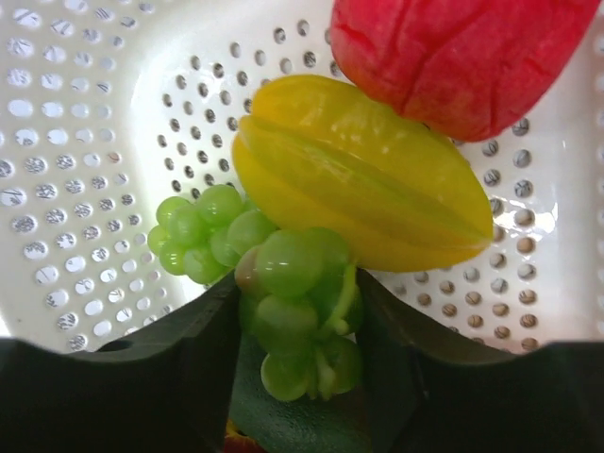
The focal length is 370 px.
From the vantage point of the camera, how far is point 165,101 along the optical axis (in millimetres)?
180

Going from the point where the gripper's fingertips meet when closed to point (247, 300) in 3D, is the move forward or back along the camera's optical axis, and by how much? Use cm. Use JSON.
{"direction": "back", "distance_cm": 2.7}

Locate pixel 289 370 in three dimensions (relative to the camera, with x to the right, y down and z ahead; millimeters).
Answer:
(-4, 44, 118)

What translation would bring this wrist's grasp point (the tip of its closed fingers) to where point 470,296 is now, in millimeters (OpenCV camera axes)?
(77, 11, 17)

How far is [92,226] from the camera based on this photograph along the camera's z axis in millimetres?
175

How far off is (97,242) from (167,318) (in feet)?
0.350

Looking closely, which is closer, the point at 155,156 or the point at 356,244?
the point at 356,244

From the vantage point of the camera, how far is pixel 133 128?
187mm

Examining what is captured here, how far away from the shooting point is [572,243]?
14.1 cm

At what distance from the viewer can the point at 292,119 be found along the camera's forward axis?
113mm

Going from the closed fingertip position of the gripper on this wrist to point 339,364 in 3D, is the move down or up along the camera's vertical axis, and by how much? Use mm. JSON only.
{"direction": "down", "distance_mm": 22}

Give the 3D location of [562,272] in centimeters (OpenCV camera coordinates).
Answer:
(10.4, 1.7, 14.7)

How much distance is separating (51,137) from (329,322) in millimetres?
143

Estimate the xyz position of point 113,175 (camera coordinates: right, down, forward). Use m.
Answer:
(-0.094, -0.028, 0.185)

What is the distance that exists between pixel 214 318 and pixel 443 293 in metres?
0.113

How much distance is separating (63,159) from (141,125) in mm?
40

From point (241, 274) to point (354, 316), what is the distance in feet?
0.127

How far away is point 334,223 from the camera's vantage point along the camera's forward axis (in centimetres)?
12.5

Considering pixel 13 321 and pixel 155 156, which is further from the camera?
pixel 155 156

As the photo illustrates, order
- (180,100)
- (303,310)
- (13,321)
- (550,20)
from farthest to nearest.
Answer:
(180,100), (13,321), (303,310), (550,20)

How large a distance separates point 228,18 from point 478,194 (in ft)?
0.402

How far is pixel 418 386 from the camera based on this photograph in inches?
2.54

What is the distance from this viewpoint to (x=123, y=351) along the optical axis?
0.068 metres

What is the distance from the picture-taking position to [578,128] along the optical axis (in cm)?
12.6

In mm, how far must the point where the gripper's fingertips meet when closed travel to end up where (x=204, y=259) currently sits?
42

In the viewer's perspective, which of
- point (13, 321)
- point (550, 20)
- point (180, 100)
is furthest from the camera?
point (180, 100)

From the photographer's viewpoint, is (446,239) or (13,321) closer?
(446,239)
